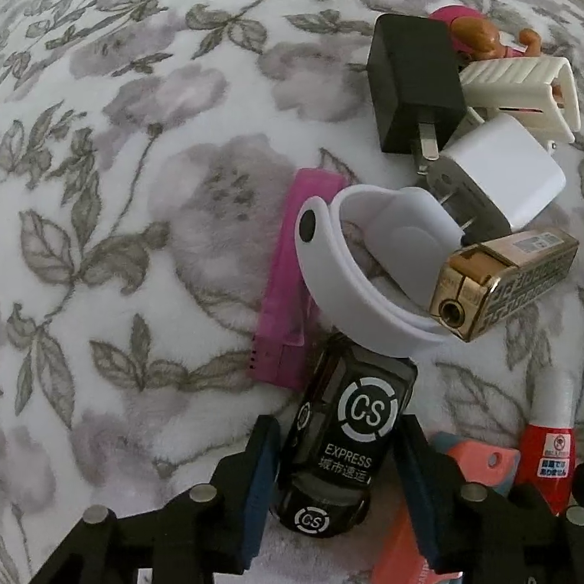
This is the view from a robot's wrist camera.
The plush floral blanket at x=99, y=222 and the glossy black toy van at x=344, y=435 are 132 millimeters apart.
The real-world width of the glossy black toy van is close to 31 millimeters.
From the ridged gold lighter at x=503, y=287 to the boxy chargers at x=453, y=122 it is 69 millimeters.
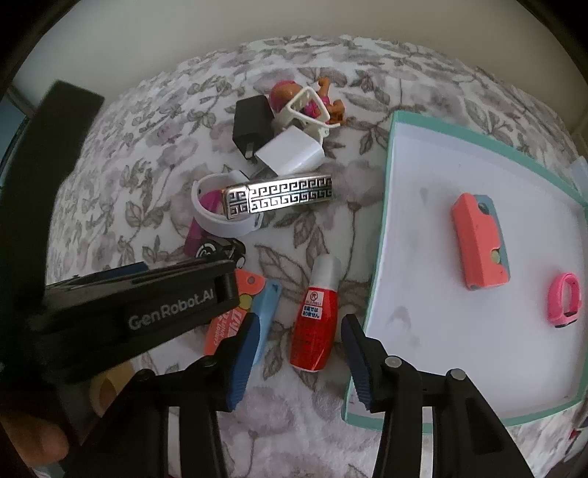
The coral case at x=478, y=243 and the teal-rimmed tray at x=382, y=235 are 71 millimeters apart.
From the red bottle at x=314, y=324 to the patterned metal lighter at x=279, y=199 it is 84 millimeters.
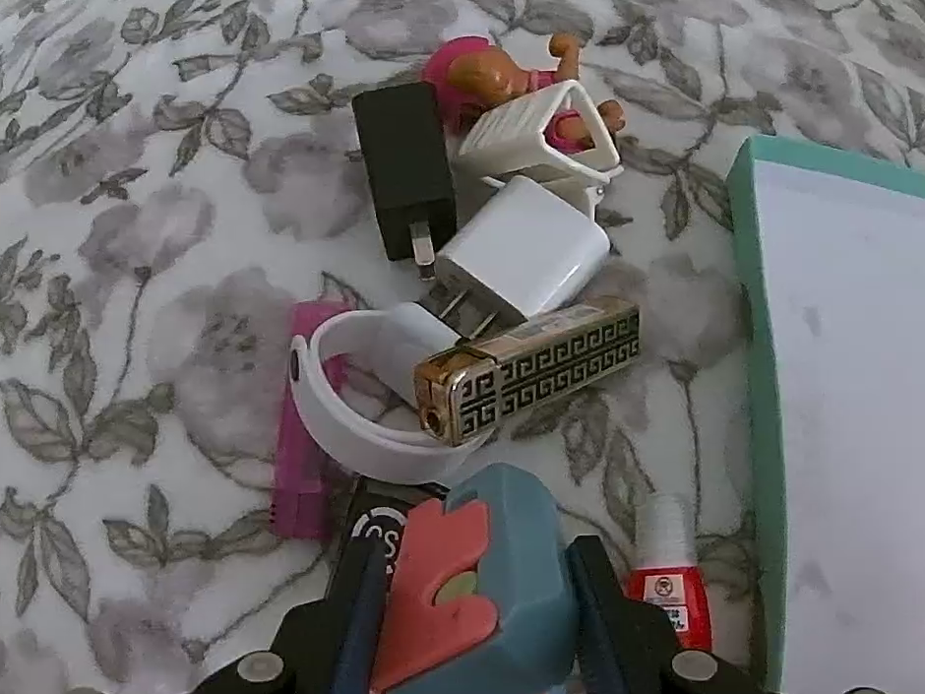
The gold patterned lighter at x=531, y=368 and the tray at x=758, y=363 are 81 millimeters apart.
